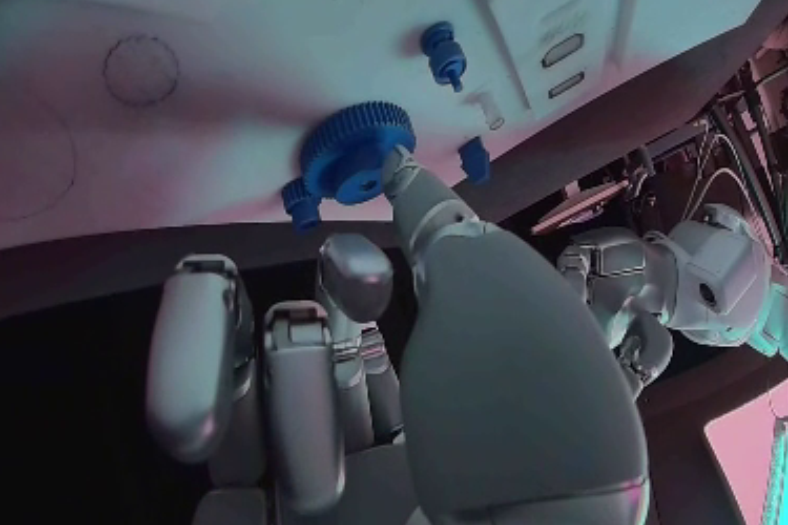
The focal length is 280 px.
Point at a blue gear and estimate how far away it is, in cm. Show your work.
Pixel: (343, 156)
Edge pixels: (312, 196), (401, 107)
Span in pixels = √((401 − 312)² + (196 − 107)²) = 126 px
Real span ≈ 5.8 cm
Depth = focal length × real span / span in pixels = 280 × 5.8 / 126 = 12.9 cm
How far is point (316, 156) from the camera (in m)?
0.119
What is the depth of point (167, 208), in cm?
11.0
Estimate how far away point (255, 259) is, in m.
0.256
